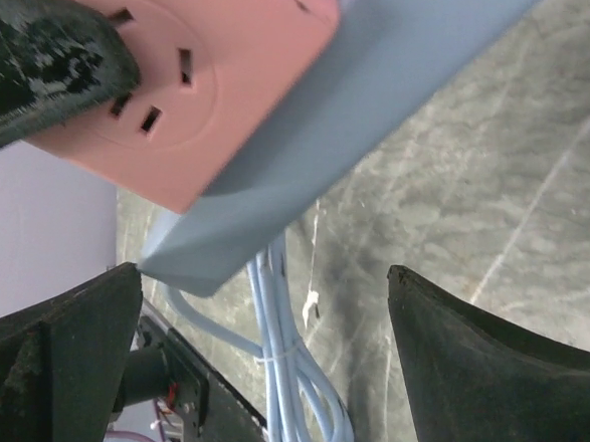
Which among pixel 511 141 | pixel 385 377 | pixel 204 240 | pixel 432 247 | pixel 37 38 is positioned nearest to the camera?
pixel 37 38

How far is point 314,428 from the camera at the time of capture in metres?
0.328

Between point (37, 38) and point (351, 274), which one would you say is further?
point (351, 274)

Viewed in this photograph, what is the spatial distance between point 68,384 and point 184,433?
1.544ft

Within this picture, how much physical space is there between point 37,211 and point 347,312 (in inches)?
22.91

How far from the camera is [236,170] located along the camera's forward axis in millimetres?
103

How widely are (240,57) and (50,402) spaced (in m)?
0.079

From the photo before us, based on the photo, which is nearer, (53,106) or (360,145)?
(53,106)

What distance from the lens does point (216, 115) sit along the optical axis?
7.9 cm

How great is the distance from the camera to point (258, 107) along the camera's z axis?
0.078 meters

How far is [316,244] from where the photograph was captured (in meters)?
0.319

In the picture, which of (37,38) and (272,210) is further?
(272,210)

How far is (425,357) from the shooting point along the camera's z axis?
0.364 ft

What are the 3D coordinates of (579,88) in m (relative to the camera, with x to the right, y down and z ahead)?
(0.117, -0.055, 0.182)

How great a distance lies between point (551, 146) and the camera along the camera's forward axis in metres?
0.192

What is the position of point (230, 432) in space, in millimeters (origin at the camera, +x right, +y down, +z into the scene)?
(-64, 208, 426)

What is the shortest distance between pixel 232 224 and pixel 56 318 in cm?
4.7

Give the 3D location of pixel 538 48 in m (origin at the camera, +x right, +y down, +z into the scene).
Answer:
(0.107, -0.076, 0.194)

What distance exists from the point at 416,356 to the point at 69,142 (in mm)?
99

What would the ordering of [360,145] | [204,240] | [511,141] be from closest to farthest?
1. [360,145]
2. [204,240]
3. [511,141]

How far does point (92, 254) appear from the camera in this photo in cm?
73.4

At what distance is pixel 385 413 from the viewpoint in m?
0.273

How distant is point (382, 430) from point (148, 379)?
1.074 ft
